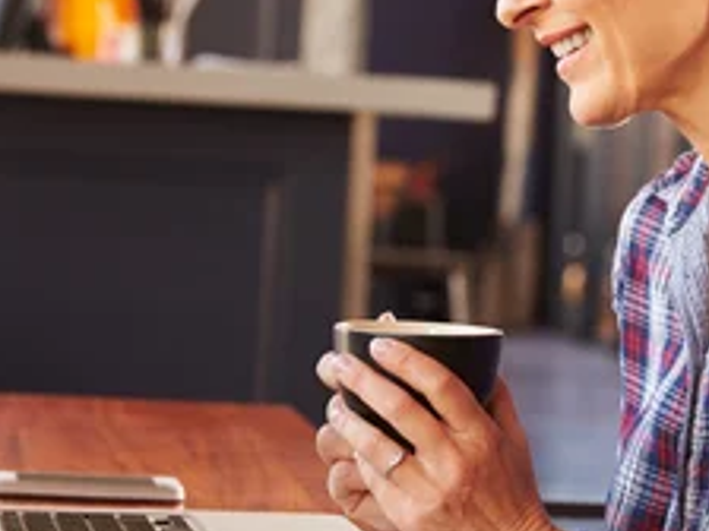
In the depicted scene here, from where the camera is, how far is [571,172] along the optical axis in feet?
44.5

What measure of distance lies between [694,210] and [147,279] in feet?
8.94

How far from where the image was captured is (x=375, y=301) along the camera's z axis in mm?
12094

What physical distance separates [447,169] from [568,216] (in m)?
0.75

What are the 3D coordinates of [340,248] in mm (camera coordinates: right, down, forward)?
(-26, -32, 4366)

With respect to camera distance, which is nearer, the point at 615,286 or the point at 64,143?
the point at 615,286

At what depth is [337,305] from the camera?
173 inches

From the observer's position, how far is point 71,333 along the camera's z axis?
431cm

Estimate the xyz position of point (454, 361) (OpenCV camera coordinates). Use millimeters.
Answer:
(55, 53, 1314)

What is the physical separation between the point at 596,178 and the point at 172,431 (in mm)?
11098

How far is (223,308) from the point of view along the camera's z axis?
171 inches

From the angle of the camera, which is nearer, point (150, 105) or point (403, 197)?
point (150, 105)

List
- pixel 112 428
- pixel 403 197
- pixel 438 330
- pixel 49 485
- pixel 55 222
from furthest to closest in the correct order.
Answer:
pixel 403 197, pixel 55 222, pixel 112 428, pixel 49 485, pixel 438 330

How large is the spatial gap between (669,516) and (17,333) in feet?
9.35

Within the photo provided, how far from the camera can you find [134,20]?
540 cm

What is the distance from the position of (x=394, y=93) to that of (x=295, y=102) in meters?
0.18

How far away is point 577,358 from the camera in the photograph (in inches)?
464

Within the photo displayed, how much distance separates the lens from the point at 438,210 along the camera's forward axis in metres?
13.0

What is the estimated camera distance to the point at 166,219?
4333mm

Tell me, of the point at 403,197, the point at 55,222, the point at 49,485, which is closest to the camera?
the point at 49,485

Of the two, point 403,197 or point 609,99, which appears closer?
point 609,99

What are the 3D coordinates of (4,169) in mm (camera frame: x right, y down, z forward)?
(-621, -173, 4301)

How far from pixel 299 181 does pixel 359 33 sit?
3.27 metres
